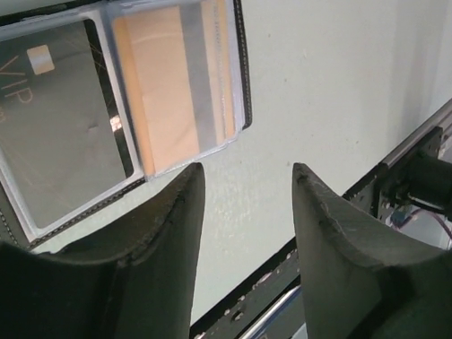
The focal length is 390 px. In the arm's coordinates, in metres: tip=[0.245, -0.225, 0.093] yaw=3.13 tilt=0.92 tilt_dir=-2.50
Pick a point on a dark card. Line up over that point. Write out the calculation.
Dark card: at (36, 73)
Spot straight below the gripper: (141, 121)
Error right in the image ~ -0.044 m
Error up in the image ~ 0.032 m
Image right, in the arm's axes = (cos(yaw), sin(yaw)) = (cos(3.13), sin(3.13)) = (-1.000, 0.012)
Image up, in the arm's axes = (-sin(yaw), cos(yaw)) = (-0.012, -1.000)
Move = error right * image right + error up * image up = -0.044 * (-1.000, 0.012) + 0.032 * (-0.012, -1.000) = (0.044, -0.033) m
New position = tip + move = (0.245, -0.225) + (0.044, -0.033) = (0.289, -0.258) m
Length of the move = sqrt(0.044**2 + (-0.033)**2) = 0.055 m
Lined up already (within 0.02 m)? 0.055 >= 0.02, so no
